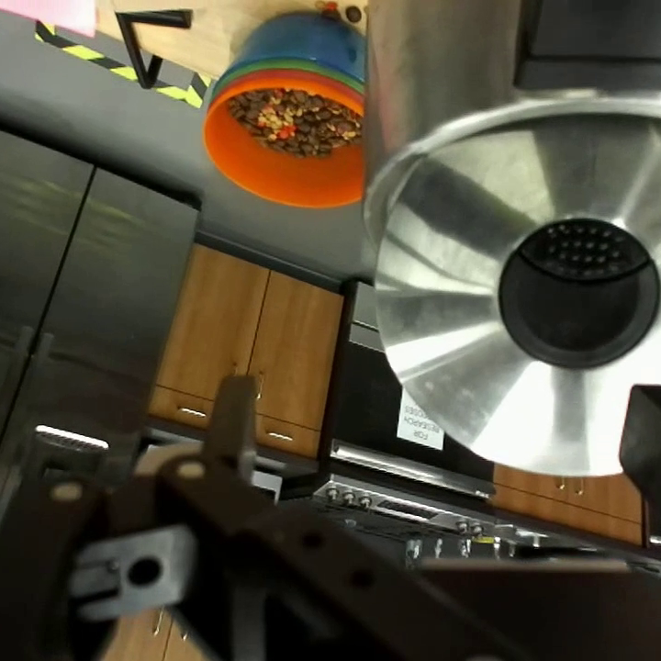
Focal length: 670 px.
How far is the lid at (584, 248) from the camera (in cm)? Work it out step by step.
Actual span ≈ 9.8 cm
Endpoints: (581, 475), (586, 114)
Span in the image = sqrt((586 - 581)^2 + (475 - 114)^2) = 361 px
Depth = focal length * actual span / span in the image = 670 * 9.8 / 361 = 18.2 cm
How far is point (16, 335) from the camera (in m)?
2.143
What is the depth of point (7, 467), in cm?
199.7
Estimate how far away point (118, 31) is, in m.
0.452
